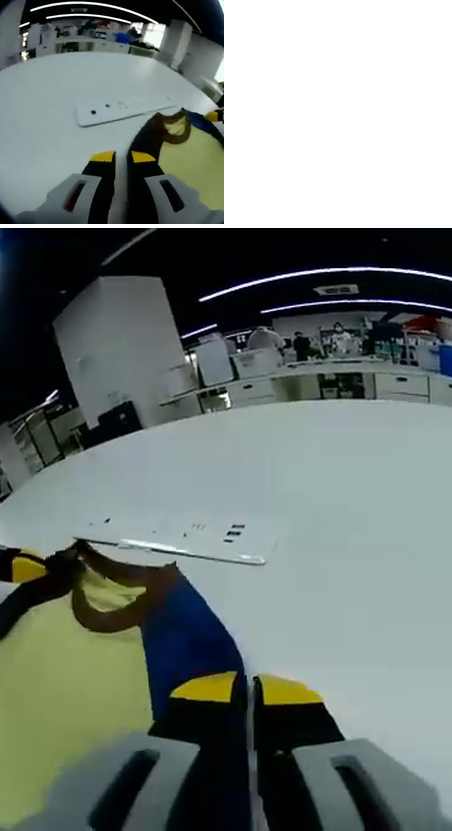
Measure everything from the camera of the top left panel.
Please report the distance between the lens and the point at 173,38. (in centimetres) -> 244.3 centimetres.
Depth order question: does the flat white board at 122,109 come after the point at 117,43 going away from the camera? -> No.
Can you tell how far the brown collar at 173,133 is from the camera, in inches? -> 6.4 inches.
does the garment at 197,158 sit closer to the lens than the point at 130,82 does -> Yes.
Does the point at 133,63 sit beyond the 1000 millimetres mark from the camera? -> No.
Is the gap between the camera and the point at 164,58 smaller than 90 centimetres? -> No.
